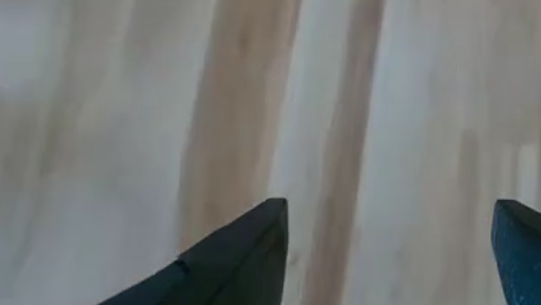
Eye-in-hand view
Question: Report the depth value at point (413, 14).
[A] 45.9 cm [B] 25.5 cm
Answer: [B]

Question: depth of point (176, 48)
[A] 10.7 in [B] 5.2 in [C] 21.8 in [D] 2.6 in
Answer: [A]

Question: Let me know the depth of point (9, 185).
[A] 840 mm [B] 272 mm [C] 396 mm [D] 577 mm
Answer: [B]

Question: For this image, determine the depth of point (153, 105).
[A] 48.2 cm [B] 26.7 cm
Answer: [B]

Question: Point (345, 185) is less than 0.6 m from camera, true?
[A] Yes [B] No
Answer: [A]

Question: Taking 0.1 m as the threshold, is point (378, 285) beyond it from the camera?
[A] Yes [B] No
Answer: [A]

